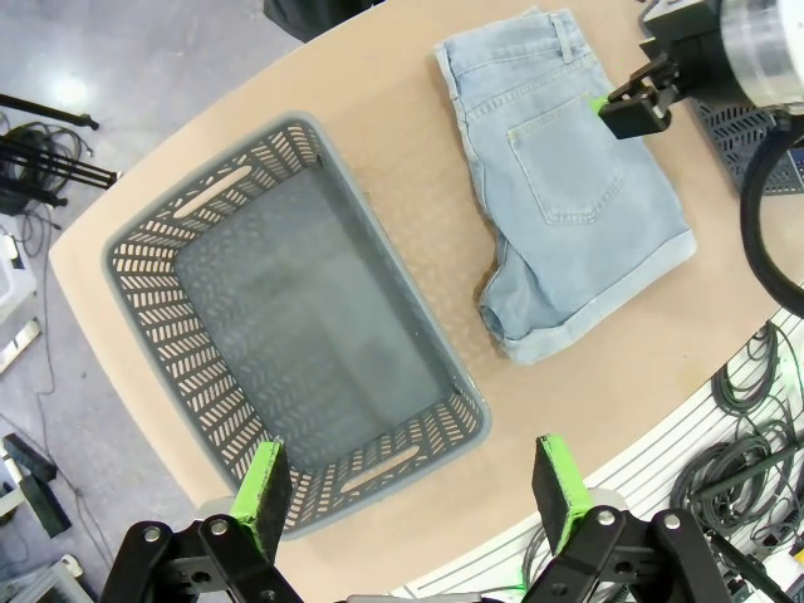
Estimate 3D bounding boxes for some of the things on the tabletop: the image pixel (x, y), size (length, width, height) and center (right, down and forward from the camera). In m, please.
1. gray plastic basket: [264, 289], [0.321, 0.225, 0.116], [-0.096, 0.027, 0.409] m

